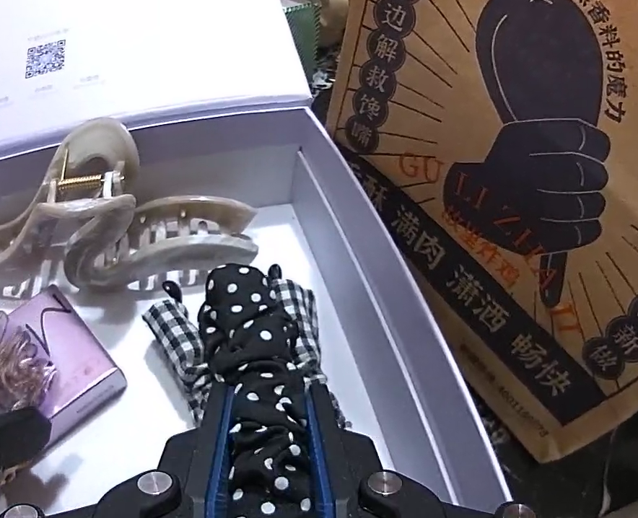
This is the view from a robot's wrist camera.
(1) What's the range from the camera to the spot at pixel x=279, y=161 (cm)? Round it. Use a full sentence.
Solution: Measured from the camera, the spot at pixel x=279, y=161 is 19 cm away.
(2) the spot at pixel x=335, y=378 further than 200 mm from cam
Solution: No.
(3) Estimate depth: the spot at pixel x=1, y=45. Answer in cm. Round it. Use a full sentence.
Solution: The spot at pixel x=1, y=45 is at a depth of 15 cm.
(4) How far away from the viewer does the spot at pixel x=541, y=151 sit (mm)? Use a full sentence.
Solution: Looking through the camera, the spot at pixel x=541, y=151 is about 109 mm away.
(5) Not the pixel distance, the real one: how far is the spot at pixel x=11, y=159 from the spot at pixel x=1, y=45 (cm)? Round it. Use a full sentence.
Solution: The direct distance between the spot at pixel x=11, y=159 and the spot at pixel x=1, y=45 works out to 7 cm.
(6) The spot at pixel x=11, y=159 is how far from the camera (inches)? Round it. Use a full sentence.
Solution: The camera is separated from the spot at pixel x=11, y=159 by 6 in.
